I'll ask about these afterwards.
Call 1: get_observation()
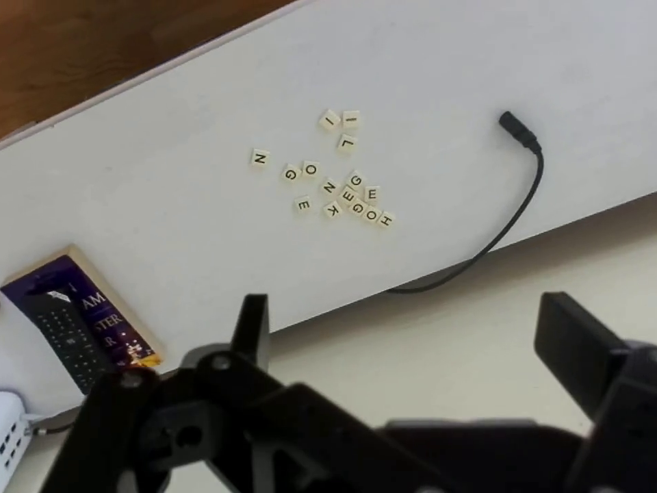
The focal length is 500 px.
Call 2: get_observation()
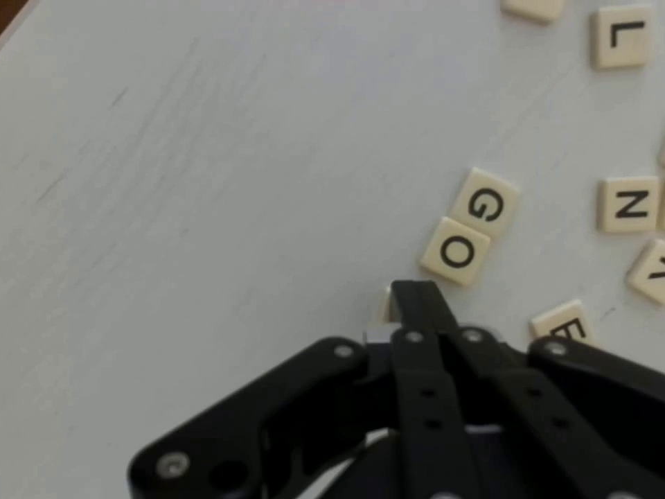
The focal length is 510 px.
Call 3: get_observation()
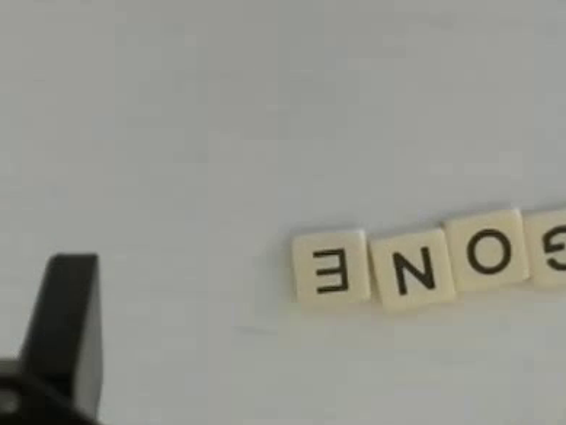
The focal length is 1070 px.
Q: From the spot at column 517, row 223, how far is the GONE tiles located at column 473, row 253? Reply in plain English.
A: Roughly 1.3 cm in a straight line.
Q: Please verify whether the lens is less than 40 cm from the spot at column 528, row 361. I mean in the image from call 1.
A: No.
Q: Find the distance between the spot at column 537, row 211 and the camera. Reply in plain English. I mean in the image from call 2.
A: It's 17.7 cm away.
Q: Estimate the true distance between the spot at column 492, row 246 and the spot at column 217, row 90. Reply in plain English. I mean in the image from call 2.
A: Roughly 10.6 cm in a straight line.
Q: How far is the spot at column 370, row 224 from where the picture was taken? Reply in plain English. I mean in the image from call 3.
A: The camera is 27.0 cm from the spot at column 370, row 224.
